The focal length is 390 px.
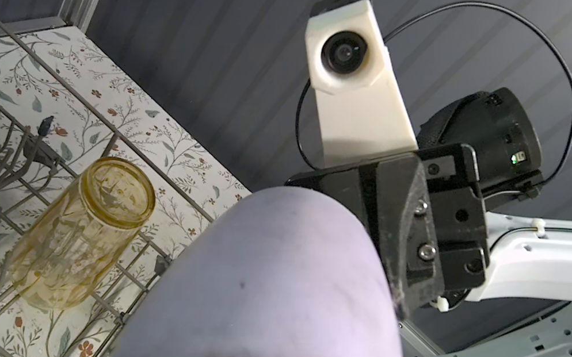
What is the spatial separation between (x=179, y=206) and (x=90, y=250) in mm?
286

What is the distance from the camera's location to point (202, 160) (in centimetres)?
69.9

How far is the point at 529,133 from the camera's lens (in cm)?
24.4

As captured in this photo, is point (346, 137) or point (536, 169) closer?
point (346, 137)

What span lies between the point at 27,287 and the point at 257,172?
486mm

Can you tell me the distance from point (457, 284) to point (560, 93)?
21.07 inches

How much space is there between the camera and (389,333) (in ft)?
0.29

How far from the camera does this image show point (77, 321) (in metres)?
0.39

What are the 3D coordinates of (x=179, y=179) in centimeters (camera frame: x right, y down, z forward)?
(-17.7, 0.2, 62.7)

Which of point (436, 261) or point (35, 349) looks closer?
point (436, 261)

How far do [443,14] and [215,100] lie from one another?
0.40 meters

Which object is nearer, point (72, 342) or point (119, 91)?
point (72, 342)

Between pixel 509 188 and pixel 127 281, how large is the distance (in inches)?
15.88

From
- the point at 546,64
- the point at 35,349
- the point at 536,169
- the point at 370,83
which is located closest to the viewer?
the point at 370,83

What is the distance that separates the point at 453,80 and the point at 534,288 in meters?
0.38

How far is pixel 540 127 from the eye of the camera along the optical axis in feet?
2.04

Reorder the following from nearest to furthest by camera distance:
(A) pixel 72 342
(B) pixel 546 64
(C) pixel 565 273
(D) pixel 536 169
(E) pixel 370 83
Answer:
(E) pixel 370 83
(D) pixel 536 169
(C) pixel 565 273
(A) pixel 72 342
(B) pixel 546 64

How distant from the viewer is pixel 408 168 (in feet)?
0.60

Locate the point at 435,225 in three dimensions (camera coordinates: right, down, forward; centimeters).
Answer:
(7.6, 2.3, 20.5)

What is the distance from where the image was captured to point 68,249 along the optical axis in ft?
1.00

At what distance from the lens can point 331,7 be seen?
183 millimetres

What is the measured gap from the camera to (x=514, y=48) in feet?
1.93

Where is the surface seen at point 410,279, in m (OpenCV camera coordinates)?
(0.053, 0.041, 0.171)
